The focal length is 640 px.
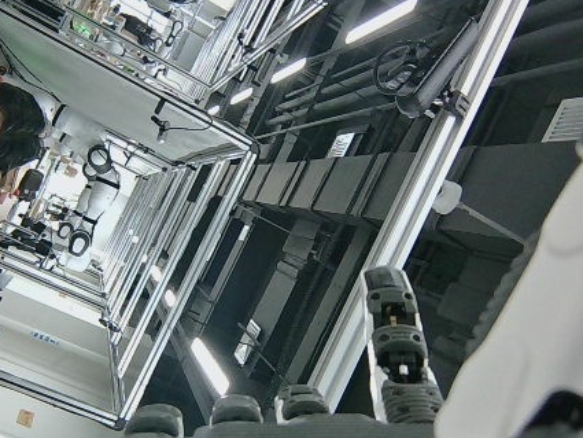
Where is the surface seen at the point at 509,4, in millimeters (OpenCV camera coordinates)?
(232, -228, 707)

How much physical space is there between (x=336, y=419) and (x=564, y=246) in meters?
0.053

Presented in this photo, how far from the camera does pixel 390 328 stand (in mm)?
206

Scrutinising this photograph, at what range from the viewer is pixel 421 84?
2.042 feet

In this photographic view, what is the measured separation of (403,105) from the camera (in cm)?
64.2

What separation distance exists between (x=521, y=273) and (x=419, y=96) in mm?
561

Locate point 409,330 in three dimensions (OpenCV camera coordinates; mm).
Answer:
(38, 35, 203)

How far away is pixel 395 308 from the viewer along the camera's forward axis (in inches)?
8.33

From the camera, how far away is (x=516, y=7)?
710 mm

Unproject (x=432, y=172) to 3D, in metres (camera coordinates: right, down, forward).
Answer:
(0.149, -0.049, 0.687)

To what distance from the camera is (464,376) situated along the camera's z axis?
84 millimetres

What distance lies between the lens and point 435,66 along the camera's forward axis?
2.042 feet

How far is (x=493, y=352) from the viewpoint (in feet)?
0.268

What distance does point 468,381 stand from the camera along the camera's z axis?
0.083m
